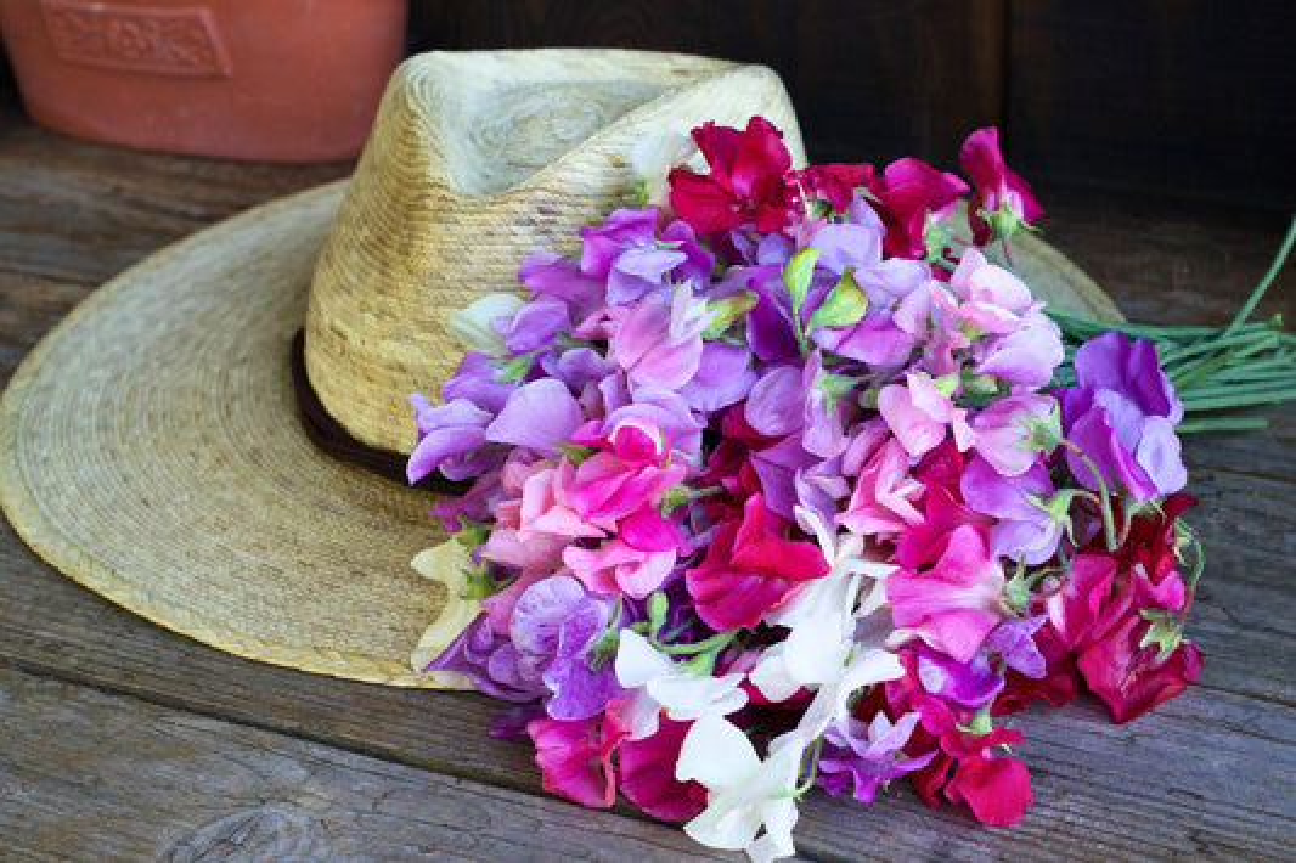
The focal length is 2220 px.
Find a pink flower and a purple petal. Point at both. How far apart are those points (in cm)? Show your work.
Pink flower: at (752, 570), depth ≈ 67.8 cm
Purple petal: at (538, 416), depth ≈ 70.1 cm
Gap in the image plane ≈ 8.1 cm
Depth gap = 70.1 − 67.8 = 2.3 cm
Straight-line distance = √(gap in the image plane² + depth gap²) = √(8.1² + 2.3²) = 8.4 cm
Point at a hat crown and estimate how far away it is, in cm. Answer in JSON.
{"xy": [489, 200], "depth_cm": 80.1}
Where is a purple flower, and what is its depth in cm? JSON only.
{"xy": [1124, 419], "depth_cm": 70.0}
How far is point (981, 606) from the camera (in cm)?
68.7
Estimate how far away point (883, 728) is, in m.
0.682
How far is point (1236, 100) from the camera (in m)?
1.094
